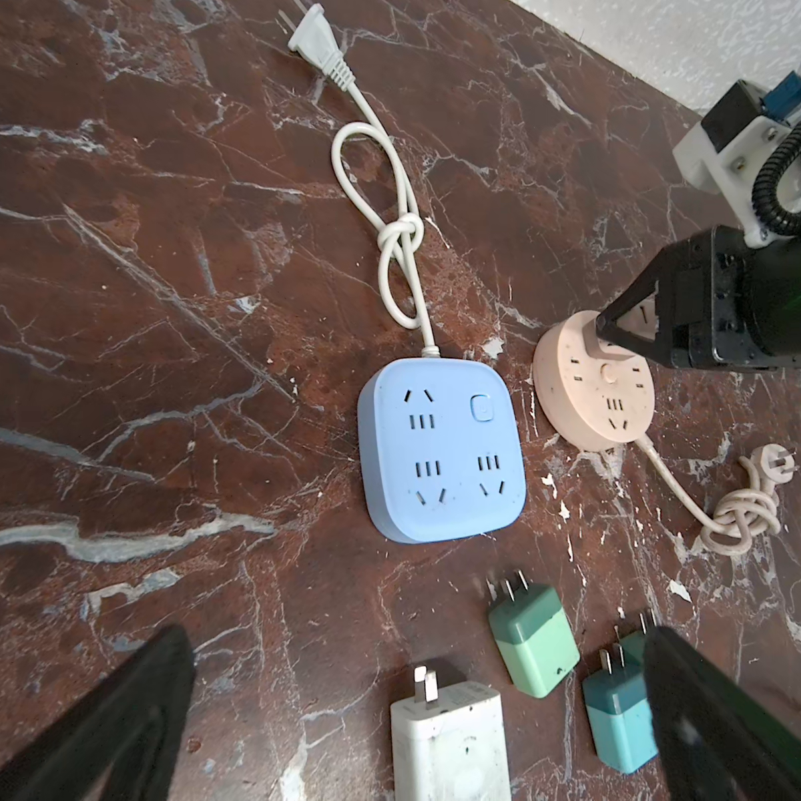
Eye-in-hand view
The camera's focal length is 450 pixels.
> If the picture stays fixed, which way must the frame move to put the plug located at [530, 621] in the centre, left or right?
right
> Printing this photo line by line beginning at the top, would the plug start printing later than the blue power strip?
yes
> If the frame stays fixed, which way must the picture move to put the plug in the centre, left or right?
left
